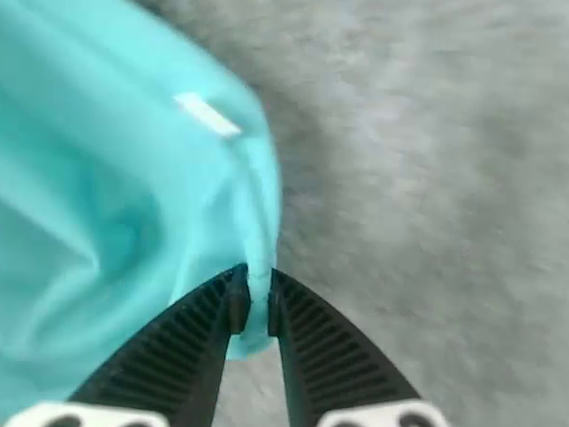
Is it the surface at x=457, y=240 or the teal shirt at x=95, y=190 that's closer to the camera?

The teal shirt at x=95, y=190

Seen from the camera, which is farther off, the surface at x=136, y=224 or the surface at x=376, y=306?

The surface at x=376, y=306

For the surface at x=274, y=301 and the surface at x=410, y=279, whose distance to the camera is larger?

The surface at x=410, y=279

